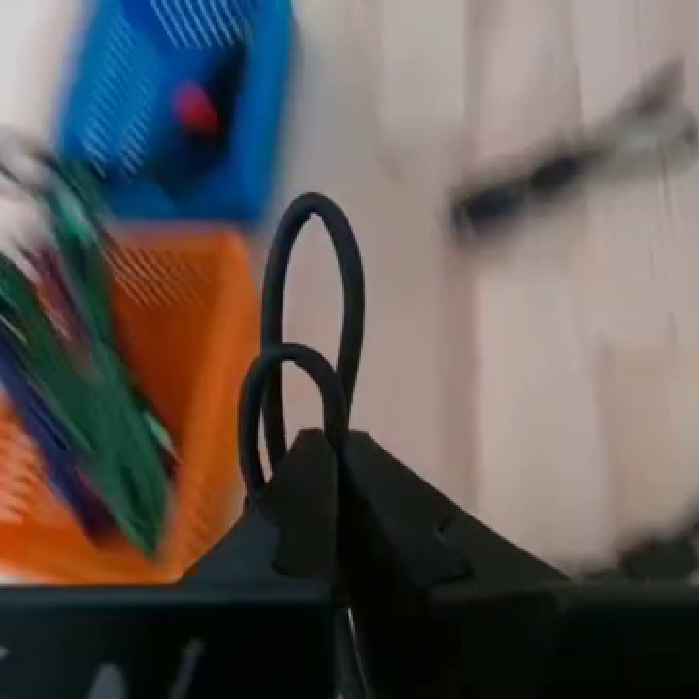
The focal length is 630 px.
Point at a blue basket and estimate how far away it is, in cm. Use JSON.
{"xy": [156, 45], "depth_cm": 38.0}
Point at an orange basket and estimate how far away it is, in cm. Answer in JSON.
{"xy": [183, 288], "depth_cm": 30.2}
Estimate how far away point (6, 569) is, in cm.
25.1
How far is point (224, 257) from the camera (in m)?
0.257
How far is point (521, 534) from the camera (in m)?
0.241
